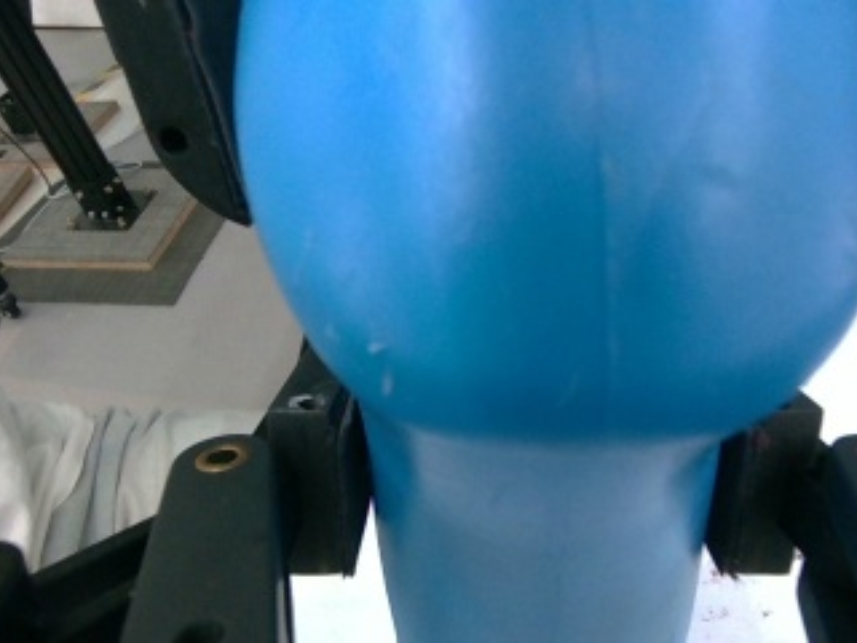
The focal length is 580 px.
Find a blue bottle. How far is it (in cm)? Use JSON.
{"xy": [566, 229], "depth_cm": 4.3}
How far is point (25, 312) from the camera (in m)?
1.400
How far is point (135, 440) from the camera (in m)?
0.434
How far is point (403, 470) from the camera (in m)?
0.067
